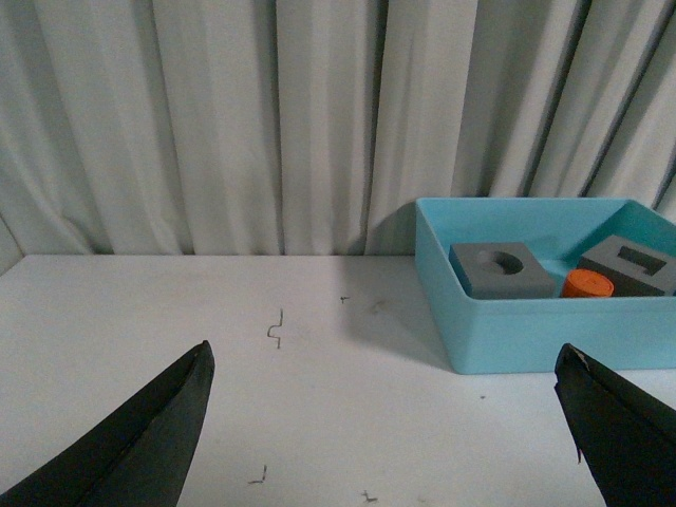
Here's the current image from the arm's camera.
[INFO] depth of the blue box located at (501, 335): 41 centimetres
[INFO] side shift to align with the blue box located at (501, 335): right: 15 centimetres
